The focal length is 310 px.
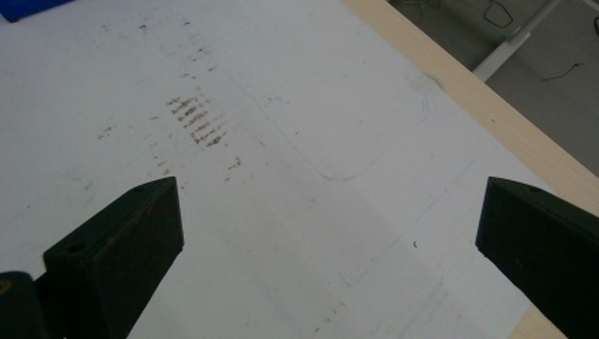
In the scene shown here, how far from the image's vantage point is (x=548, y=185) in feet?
1.190

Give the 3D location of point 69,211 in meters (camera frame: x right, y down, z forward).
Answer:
(-0.199, 0.037, 0.264)

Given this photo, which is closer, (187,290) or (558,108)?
(187,290)

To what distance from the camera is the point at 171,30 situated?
366 millimetres

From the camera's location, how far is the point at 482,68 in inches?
48.42

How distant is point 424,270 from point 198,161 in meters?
0.239

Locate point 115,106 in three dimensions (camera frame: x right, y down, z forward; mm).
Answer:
(-188, -64, 313)

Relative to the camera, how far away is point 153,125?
0.310 m

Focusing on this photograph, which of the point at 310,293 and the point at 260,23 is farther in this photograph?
the point at 260,23

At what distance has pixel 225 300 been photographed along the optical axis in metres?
0.253

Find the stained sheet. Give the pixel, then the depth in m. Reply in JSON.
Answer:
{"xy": [283, 175], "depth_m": 0.307}

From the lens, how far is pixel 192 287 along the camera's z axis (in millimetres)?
253

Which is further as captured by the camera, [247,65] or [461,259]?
[247,65]

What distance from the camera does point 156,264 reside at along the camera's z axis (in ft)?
0.261

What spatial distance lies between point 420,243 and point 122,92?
0.341 meters

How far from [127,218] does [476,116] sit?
428 mm

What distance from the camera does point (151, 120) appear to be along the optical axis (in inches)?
12.26

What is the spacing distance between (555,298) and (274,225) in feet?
0.758
